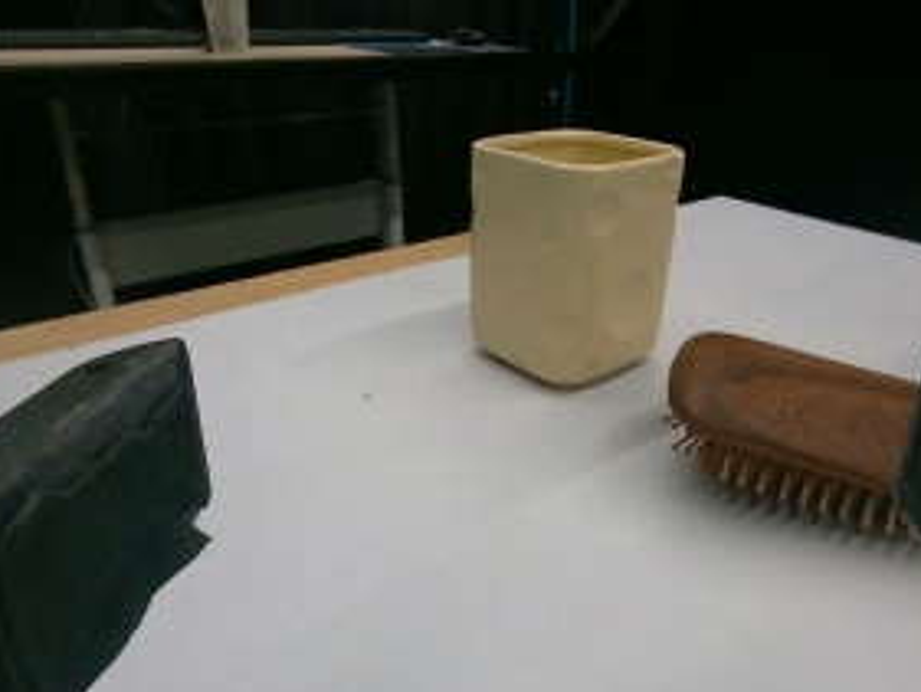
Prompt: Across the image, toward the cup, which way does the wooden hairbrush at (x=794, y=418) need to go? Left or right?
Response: left

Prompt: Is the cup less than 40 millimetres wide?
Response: No

